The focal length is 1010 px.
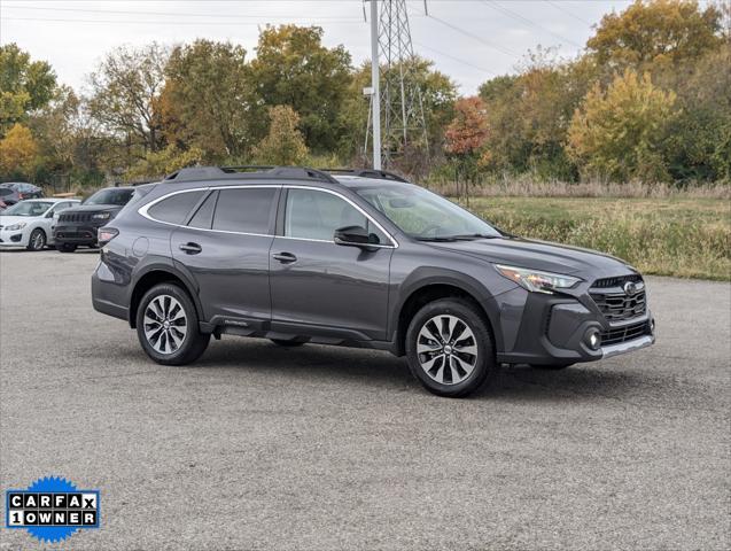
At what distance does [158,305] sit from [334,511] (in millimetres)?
4750

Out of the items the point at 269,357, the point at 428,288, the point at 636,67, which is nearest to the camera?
the point at 428,288

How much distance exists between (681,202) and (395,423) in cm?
2920

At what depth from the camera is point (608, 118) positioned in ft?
173

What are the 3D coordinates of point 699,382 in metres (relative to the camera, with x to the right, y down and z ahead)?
(2.84, 0.91, 8.58)

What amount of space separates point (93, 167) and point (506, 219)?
152 ft

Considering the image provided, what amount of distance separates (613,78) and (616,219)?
139ft

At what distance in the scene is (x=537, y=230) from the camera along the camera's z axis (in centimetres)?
2380

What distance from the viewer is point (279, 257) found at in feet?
28.6

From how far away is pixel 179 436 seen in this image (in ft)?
22.2

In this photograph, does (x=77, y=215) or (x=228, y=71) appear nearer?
(x=77, y=215)

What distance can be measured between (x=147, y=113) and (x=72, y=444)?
5615 cm

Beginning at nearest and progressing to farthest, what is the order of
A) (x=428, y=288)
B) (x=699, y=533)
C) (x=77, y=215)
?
(x=699, y=533) → (x=428, y=288) → (x=77, y=215)

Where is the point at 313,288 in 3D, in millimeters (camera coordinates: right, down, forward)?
(-436, 111, 8516)

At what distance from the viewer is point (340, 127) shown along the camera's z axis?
74500 mm

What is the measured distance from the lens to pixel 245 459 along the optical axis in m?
6.18

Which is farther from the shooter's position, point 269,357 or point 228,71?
point 228,71

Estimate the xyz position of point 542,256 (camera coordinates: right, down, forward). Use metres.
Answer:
(1.39, -0.15, 7.95)

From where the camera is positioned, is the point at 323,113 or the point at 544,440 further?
the point at 323,113

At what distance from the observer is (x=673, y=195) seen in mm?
39250

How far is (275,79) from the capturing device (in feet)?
244

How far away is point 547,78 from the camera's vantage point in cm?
6981

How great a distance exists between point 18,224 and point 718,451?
26095 mm
